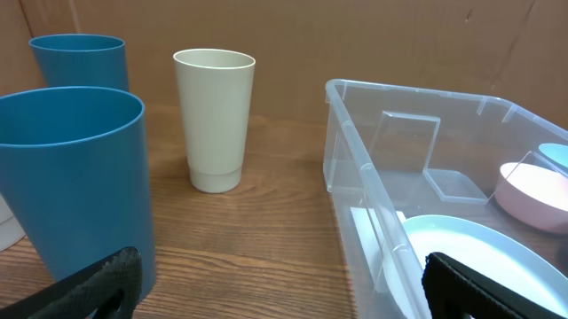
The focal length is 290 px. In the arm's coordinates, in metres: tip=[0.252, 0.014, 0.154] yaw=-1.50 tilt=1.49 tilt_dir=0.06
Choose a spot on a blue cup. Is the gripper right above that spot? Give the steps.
Blue cup: pixel (82, 58)
Spot straight below the gripper: below the image
Error right in the image: about -0.207 m
Error up in the image: about 0.237 m
Image right, in the arm's axes = (cos(yaw), sin(yaw)) = (cos(-1.50), sin(-1.50)) = (0.071, -0.997)
Image up, in the arm's axes = (-sin(yaw), cos(yaw)) = (0.997, 0.071)
Move = error right * image right + error up * image up = -0.207 * (0.071, -0.997) + 0.237 * (0.997, 0.071) = (0.222, 0.223) m
New position = tip + move = (0.252, 0.014) + (0.222, 0.223) = (0.474, 0.237) m
Distance to move = sqrt(0.222^2 + 0.223^2) = 0.315 m
Lined up (within 0.02 m)? 0.315 >= 0.02, so no
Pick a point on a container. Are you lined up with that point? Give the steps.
Container: pixel (421, 142)
Spot straight below the gripper: below the image
Error right in the image: about 0.223 m
Error up in the image: about 0.327 m
Image right, in the arm's axes = (cos(yaw), sin(yaw)) = (cos(-1.50), sin(-1.50)) = (0.071, -0.997)
Image up, in the arm's axes = (-sin(yaw), cos(yaw)) = (0.997, 0.071)
Move = error right * image right + error up * image up = 0.223 * (0.071, -0.997) + 0.327 * (0.997, 0.071) = (0.342, -0.199) m
New position = tip + move = (0.252, 0.014) + (0.342, -0.199) = (0.594, -0.185) m
Distance to move = sqrt(0.342^2 + (-0.199)^2) = 0.396 m
Lined up (within 0.02 m)? 0.396 >= 0.02, so no
